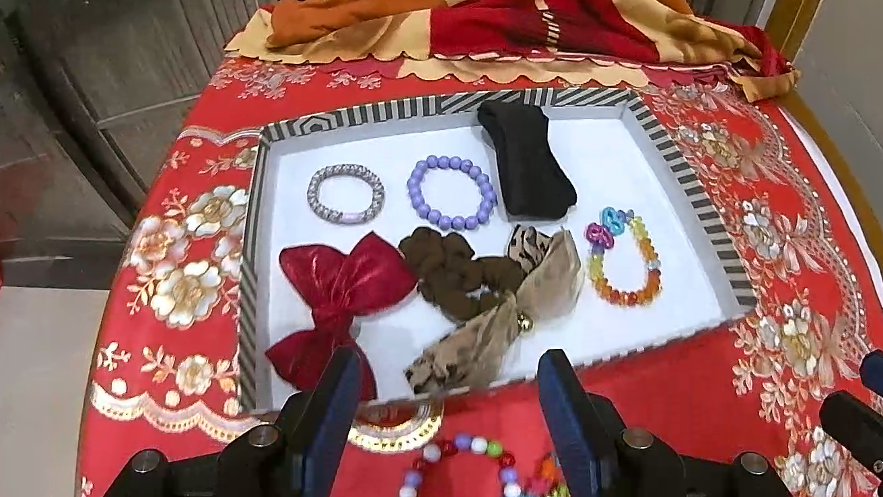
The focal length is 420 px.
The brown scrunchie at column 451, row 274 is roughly 4.4 cm across.
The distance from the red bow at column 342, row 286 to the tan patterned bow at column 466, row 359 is 8.7 cm.
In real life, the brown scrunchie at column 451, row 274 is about 6.8 cm long.
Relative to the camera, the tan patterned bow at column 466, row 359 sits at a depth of 20.9 cm.
